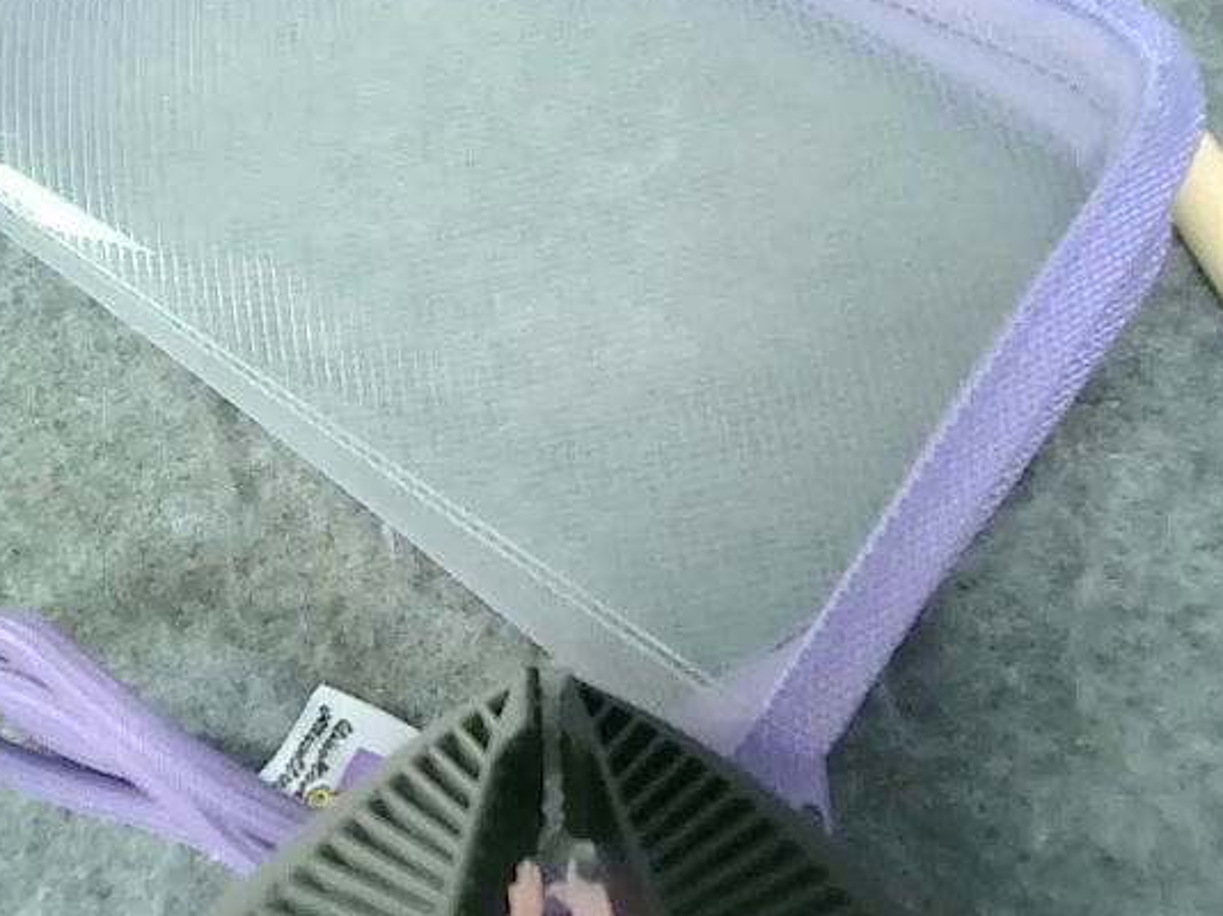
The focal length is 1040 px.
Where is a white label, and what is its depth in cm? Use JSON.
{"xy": [333, 747], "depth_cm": 14.1}
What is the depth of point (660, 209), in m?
0.153
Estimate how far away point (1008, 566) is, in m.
0.139
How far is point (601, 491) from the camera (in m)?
0.147
